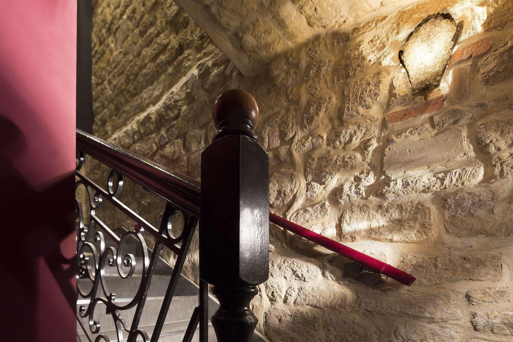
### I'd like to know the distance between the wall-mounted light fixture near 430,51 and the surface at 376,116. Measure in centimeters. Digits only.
29

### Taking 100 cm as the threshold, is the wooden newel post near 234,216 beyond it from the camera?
no

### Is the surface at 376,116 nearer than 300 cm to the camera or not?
yes

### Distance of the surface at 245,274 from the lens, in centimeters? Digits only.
75

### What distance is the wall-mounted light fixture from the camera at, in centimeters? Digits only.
142

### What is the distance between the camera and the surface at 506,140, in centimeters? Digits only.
126

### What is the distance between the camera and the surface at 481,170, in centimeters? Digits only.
129

